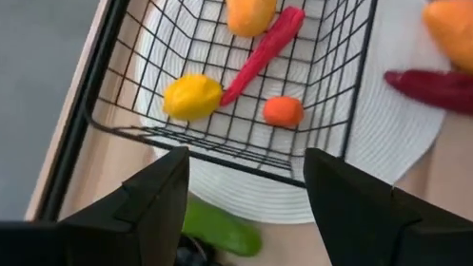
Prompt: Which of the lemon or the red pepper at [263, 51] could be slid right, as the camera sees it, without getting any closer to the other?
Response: The red pepper

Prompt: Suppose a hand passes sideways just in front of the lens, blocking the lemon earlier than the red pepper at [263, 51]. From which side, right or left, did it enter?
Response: Left

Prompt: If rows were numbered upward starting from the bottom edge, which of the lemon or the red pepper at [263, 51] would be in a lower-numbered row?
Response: The lemon

